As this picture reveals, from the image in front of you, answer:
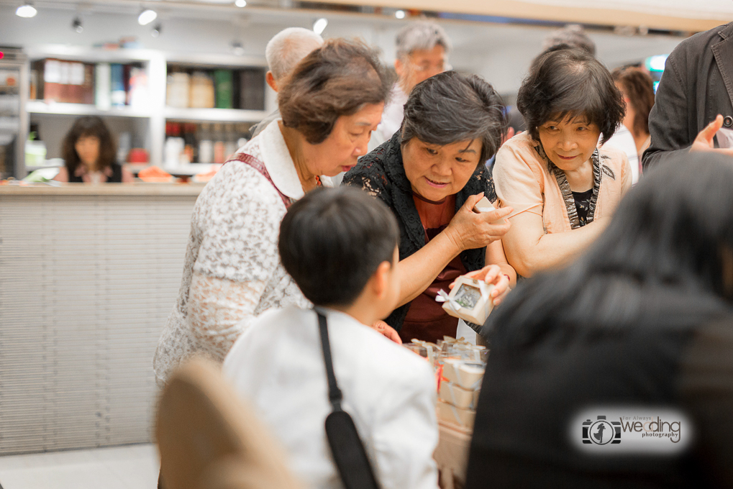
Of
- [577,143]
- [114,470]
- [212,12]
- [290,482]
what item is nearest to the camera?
[290,482]

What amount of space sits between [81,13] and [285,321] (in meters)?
6.34

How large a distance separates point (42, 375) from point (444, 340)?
2.54 m

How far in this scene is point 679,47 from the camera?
216cm

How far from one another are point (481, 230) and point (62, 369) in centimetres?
259

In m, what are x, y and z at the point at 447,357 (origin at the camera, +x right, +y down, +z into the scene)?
(0.19, 0.26, 1.51)

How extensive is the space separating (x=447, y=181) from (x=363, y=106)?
38cm

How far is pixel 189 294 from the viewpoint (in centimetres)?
158

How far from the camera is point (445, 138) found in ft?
5.80

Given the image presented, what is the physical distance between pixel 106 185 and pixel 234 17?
3577mm

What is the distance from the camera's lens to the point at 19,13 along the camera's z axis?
575 centimetres

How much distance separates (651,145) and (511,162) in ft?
1.77

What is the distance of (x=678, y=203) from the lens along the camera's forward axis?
87 centimetres

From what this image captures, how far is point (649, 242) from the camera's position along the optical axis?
882 millimetres

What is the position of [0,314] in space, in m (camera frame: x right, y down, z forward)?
(-1.87, 0.36, 3.32)

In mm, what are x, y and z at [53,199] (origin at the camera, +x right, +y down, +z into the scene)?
(-1639, -236, 3401)

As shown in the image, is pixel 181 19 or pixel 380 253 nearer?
pixel 380 253

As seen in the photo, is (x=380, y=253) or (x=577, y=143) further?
(x=577, y=143)

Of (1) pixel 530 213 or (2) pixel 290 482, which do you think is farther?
(1) pixel 530 213

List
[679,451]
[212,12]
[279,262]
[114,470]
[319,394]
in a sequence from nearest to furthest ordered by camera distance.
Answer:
[679,451] < [319,394] < [279,262] < [114,470] < [212,12]

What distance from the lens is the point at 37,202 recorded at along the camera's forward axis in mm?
3370

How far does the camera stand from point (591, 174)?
204cm

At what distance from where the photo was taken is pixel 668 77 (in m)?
2.15
